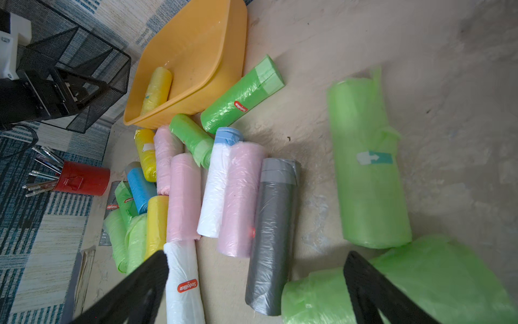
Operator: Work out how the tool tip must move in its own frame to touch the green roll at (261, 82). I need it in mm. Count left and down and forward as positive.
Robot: (-6, -65, 219)
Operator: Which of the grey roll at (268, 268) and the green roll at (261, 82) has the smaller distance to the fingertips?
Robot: grey roll
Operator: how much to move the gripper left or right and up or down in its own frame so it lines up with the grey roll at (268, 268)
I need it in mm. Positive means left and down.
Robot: (-12, 88)
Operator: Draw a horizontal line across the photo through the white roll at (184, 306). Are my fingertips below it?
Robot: no
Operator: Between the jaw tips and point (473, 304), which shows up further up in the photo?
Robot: the jaw tips
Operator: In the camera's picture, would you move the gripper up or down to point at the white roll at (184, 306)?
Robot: down
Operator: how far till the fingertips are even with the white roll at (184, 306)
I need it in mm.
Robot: 72
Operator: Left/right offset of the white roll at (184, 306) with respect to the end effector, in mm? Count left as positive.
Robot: 97
